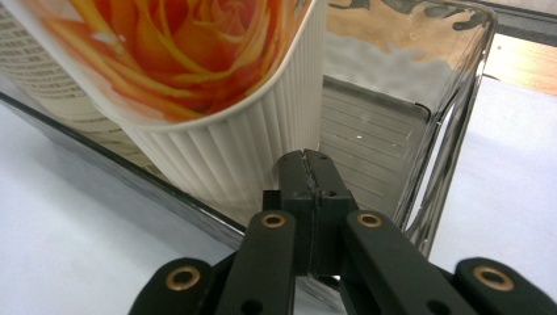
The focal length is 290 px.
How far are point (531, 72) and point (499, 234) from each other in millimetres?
167

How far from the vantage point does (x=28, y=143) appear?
22.1cm

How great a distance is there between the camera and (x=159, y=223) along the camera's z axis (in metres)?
0.18

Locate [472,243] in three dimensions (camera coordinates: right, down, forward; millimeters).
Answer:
(108, 47, 157)

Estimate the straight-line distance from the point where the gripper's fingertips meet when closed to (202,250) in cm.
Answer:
8.9

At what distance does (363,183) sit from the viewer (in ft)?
0.59

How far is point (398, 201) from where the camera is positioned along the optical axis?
0.17m

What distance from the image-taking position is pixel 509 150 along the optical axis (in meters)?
0.18

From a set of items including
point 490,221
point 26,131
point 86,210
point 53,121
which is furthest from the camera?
point 26,131

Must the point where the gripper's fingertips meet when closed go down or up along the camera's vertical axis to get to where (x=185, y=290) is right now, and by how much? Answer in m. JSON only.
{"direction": "down", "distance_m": 0.017}

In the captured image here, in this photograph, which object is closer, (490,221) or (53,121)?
(53,121)

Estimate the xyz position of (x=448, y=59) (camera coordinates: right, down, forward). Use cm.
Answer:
(10.3, -5.9, 17.1)

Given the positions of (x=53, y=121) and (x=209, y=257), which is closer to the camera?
(x=53, y=121)

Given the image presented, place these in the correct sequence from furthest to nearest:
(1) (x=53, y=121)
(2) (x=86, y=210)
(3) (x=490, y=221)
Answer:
(2) (x=86, y=210), (3) (x=490, y=221), (1) (x=53, y=121)

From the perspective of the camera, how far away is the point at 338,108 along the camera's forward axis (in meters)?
0.21

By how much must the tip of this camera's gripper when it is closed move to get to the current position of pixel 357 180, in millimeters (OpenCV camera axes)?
(42, 6, 70)

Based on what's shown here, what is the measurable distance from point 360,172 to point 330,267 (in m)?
0.12

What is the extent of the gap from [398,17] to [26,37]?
0.17 m

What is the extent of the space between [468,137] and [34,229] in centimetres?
29.2

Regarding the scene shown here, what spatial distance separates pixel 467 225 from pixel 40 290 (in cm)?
24.9

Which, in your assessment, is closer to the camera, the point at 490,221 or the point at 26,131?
the point at 490,221

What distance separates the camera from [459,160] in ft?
0.60

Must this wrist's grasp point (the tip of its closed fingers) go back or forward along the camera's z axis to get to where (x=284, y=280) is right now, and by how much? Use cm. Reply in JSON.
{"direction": "back", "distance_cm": 5.9}

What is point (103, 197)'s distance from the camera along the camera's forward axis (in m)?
0.19

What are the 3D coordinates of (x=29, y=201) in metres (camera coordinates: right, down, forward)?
(-0.171, 0.030, 0.195)

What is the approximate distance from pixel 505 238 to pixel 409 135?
0.08 metres

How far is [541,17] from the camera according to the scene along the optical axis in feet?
3.90
